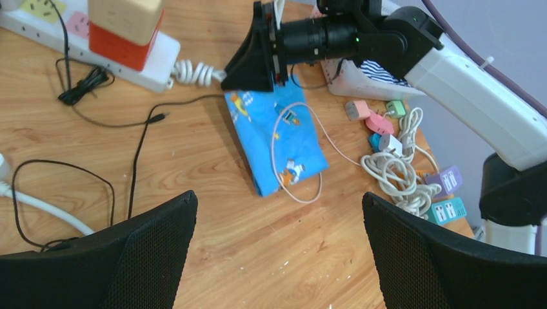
What's the distance from my viewpoint to point 519,21 (m)? 0.624
What's the distance from my viewpoint to point 419,115 (m)? 0.712
What's the distance from my viewpoint to point 82,192 (m)? 0.294
What's the distance from my viewpoint to point 106,295 (m)? 0.071
What's the distance from my viewpoint to point 264,38 (m)? 0.337
What's the distance from my viewpoint to point 380,252 (m)? 0.117
